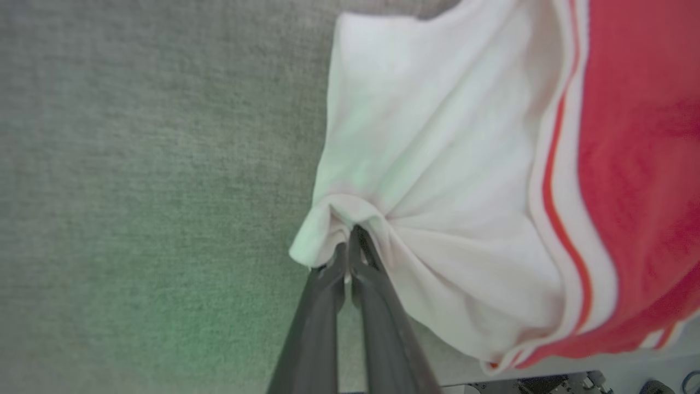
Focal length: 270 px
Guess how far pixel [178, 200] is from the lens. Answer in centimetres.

7.4cm

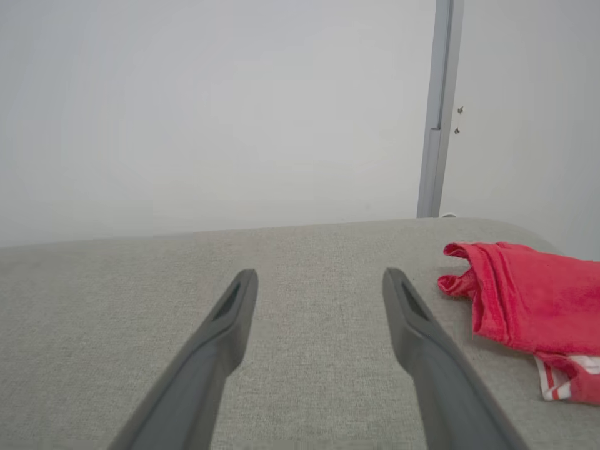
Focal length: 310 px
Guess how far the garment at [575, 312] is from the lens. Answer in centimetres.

23.2cm

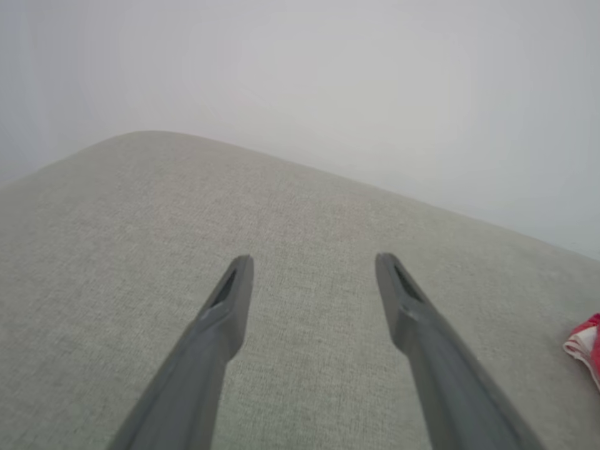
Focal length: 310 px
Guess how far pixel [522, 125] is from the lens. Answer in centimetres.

51.6cm

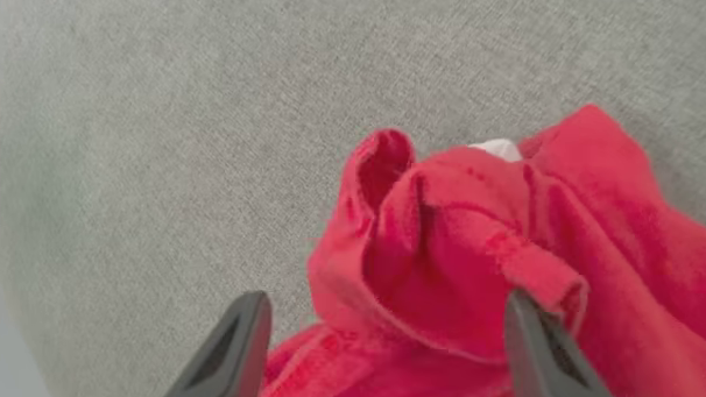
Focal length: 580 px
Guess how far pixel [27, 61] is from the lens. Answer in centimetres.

36.4cm

